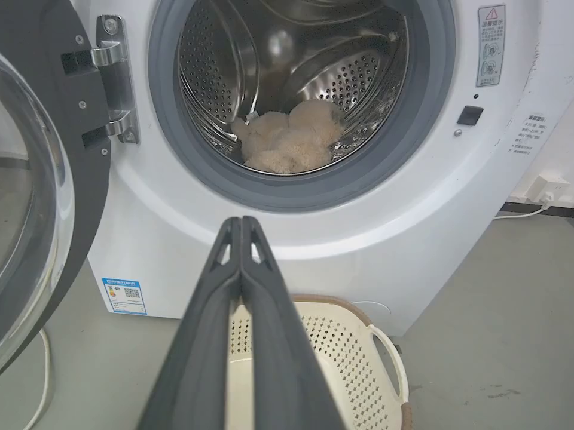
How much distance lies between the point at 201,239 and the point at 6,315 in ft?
0.837

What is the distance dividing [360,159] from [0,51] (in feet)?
1.347

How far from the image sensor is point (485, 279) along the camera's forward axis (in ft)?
2.803

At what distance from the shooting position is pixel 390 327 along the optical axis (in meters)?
0.608

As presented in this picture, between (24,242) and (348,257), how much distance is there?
41.0cm

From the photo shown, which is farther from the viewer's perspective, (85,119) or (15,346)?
(85,119)

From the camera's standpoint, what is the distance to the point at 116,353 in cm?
52.2

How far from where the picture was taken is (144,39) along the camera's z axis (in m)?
0.287

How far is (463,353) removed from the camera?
2.187 ft

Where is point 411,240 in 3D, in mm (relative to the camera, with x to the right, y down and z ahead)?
(180, 38, 458)

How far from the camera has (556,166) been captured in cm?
105.7

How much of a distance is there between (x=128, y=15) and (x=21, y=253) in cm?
25.8

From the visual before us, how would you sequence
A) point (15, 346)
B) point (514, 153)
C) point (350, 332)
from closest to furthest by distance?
point (15, 346) < point (514, 153) < point (350, 332)

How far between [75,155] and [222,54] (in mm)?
460

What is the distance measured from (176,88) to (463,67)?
0.320 metres

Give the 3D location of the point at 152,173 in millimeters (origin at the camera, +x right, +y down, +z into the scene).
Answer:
(-188, -58, 384)

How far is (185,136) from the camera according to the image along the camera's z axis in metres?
0.356

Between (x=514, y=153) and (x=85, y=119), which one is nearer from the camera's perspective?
(x=85, y=119)

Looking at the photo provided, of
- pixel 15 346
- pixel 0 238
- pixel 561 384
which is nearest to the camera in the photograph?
pixel 15 346

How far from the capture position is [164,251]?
0.450 m

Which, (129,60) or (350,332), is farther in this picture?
(350,332)

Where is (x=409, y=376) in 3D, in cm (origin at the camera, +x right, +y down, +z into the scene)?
(23.6, 31.5, 60.4)

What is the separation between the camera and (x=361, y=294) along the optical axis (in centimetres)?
53.6
